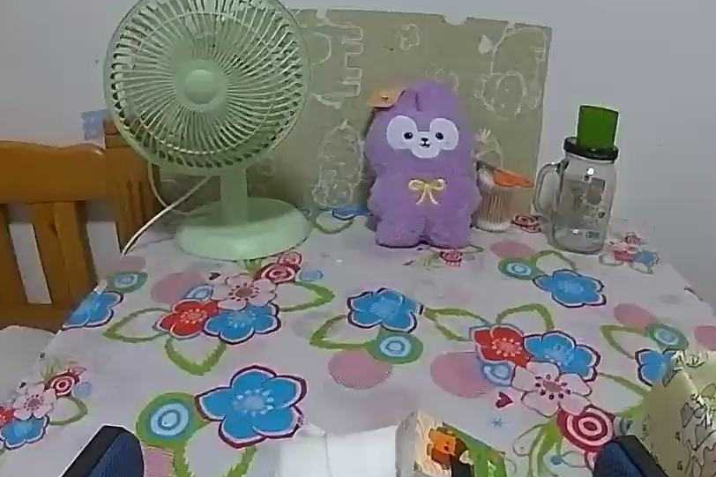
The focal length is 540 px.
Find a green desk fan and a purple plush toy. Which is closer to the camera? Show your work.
Green desk fan: at (205, 63), depth ~ 48.1 cm
Purple plush toy: at (421, 154), depth ~ 65.1 cm
Compare the depths: 48.1 < 65.1
Closer: green desk fan
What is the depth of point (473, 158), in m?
0.763
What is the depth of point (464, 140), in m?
0.679
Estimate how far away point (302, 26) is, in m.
0.680
